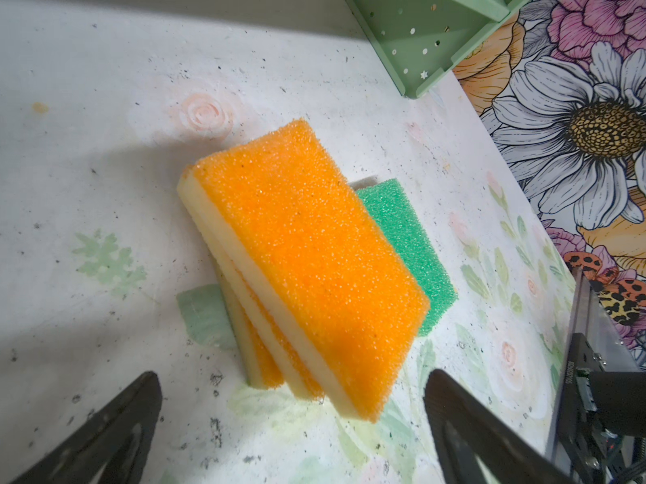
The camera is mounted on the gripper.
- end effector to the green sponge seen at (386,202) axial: 16 cm
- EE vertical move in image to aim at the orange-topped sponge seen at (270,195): Up
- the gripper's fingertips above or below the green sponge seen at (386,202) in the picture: Below
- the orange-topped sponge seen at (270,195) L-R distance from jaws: Left 1 cm
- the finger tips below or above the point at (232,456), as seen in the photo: Above
